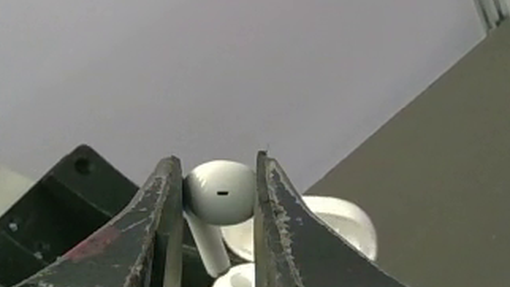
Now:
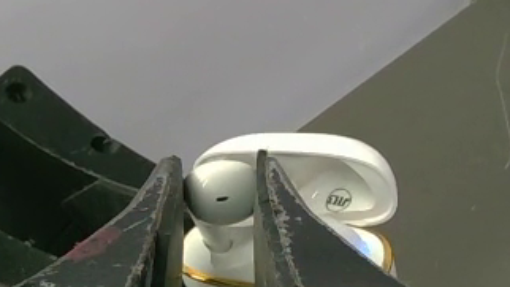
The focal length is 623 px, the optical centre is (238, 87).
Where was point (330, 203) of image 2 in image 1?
hidden
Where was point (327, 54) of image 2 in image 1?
[348, 99]
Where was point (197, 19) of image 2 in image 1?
[220, 78]
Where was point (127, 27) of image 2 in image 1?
[156, 92]
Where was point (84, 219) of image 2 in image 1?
hidden
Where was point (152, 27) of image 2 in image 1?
[179, 90]
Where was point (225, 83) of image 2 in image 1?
[252, 135]
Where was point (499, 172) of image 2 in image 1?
out of view
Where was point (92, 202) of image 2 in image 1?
hidden
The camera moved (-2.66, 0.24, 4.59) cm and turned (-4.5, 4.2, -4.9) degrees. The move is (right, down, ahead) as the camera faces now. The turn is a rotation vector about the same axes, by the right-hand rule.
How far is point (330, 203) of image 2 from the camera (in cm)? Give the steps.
Match in image 1: hidden, so can't triangulate
Depth by eye ≈ 15.0 cm
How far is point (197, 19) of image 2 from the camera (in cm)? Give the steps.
Match in image 1: (220, 78)
Lens distortion: small
Without the rotation = (220, 78) rotated by (4.5, -4.2, 4.9) degrees = (177, 25)
Disparity in x = 177 - 197 = -20 px
Pixels from centre = 177 - 238 = -61 px
Depth = (focal length · move right - pixels from centre · move ahead) / disparity = (623 · (-2.66) - (-61) · 4.59) / (-20) = (-1657.18 - (-279.99)) / (-20) = -1377.19 / (-20) = 68.9 cm
